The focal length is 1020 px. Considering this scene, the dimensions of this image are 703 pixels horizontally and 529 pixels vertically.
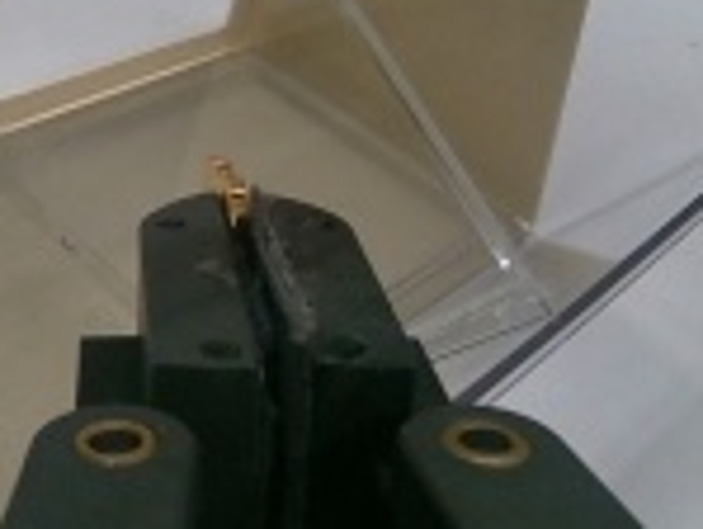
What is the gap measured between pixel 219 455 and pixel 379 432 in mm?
13

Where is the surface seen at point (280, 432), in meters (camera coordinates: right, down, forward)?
(-0.006, 0.014, 0.086)

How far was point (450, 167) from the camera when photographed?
33.9 centimetres

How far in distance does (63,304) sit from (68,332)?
0.010 meters

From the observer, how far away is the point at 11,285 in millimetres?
248

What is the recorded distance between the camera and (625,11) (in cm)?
29.7

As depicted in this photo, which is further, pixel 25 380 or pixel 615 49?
pixel 615 49

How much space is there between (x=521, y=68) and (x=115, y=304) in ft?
0.457

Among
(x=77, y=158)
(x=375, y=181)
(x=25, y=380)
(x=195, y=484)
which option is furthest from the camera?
(x=375, y=181)

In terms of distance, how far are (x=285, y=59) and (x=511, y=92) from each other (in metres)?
0.083

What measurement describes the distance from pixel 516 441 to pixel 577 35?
23.8 centimetres

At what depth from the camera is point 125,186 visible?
0.291 meters

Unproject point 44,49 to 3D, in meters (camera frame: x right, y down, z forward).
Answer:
(-0.103, -0.073, 0.333)

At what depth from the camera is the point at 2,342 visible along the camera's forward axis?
0.769 feet

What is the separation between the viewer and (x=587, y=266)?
1.090 ft

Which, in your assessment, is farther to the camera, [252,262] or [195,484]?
[252,262]

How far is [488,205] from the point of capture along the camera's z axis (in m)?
0.337

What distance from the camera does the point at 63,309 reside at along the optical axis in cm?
24.8

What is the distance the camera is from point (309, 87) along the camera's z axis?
357 mm

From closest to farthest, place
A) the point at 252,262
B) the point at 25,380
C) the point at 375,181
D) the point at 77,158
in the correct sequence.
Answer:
the point at 252,262 < the point at 25,380 < the point at 77,158 < the point at 375,181

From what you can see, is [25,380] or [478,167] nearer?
[25,380]

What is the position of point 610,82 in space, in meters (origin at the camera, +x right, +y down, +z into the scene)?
(0.070, -0.051, 0.309)

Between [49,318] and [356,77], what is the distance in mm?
148
